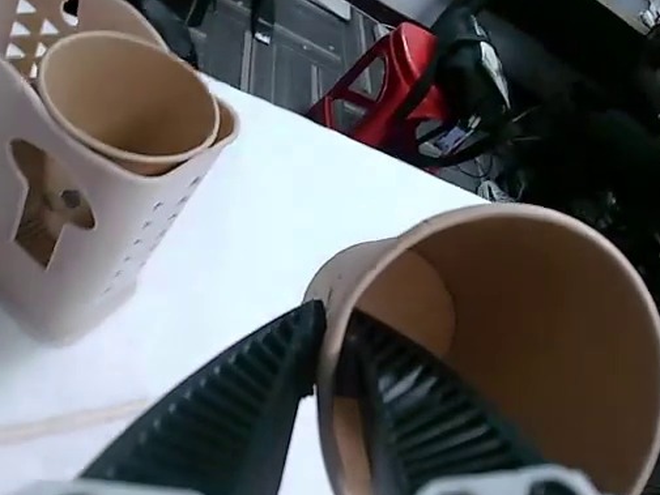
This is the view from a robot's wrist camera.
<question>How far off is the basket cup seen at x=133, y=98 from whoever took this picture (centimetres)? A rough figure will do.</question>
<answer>Maybe 29 centimeters.</answer>
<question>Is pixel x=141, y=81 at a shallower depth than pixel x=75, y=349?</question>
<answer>Yes.</answer>
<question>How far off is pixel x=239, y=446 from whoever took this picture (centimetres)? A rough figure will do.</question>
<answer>Its depth is about 9 centimeters.</answer>
